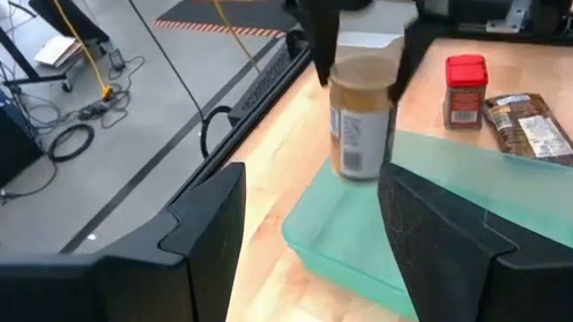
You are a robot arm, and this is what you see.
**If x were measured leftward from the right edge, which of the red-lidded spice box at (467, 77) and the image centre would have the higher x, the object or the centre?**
The centre

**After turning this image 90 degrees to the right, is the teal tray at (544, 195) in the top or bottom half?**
Bottom

